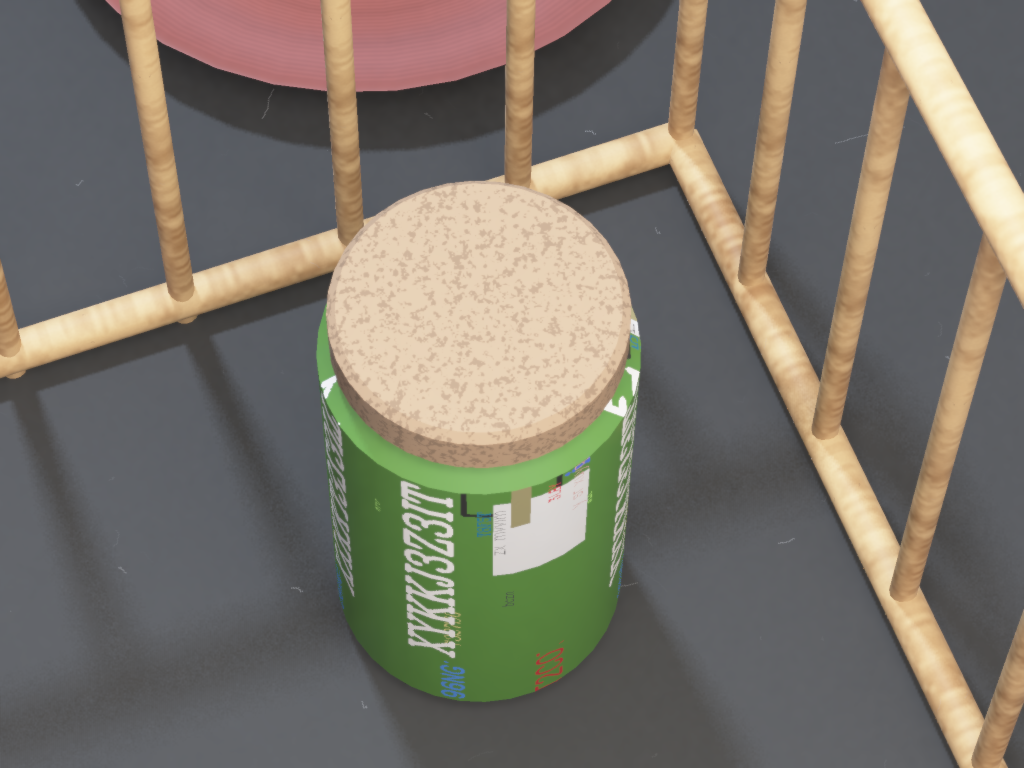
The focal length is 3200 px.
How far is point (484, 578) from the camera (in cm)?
75.2
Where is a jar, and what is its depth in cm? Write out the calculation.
Position in the image: (478, 437)
Endpoints: (323, 429), (632, 453)
Apparent span = sqrt((632 - 323)^2 + (453 - 429)^2) = 310 px
Physical span: about 7.3 cm
Depth = focal length * physical span / apparent span = 3200 * 7.3 / 310 = 75.4 cm
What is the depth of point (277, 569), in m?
0.841
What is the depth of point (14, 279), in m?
0.882
